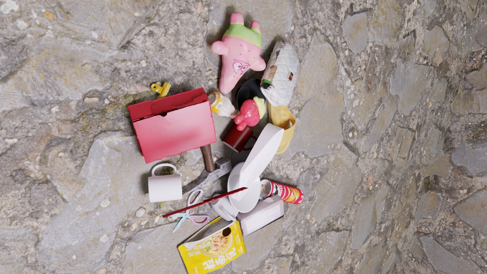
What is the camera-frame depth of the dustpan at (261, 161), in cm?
115.7
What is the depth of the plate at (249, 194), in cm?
121.9
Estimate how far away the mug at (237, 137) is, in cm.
114.1
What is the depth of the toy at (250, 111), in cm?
109.4
